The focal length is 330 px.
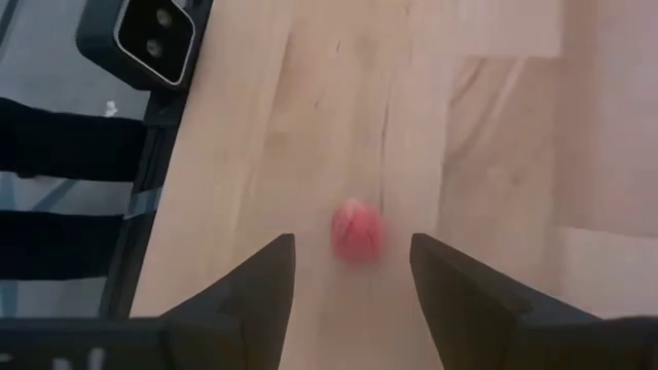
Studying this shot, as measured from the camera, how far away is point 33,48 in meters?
1.51

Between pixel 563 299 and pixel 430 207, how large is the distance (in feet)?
0.21

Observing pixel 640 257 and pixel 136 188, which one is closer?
pixel 640 257

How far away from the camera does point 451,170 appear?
0.16 m

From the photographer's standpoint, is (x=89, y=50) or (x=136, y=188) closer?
(x=89, y=50)

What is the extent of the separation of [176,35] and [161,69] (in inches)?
0.90

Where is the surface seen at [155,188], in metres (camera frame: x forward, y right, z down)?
(0.193, -0.099, 0.001)

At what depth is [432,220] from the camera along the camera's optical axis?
15.3cm

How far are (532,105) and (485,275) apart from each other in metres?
0.11

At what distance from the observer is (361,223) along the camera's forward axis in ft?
0.48

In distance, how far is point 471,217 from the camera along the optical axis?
0.15 meters

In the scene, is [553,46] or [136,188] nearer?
[553,46]

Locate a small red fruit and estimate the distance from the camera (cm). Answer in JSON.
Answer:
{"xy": [357, 222], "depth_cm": 14.6}

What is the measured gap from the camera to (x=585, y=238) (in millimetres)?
136

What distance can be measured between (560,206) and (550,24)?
0.294 feet

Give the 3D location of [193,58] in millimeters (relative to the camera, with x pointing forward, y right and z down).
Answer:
(199, -80, -78)

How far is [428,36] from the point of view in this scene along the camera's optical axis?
17.4 cm

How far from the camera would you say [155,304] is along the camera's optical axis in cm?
17.7
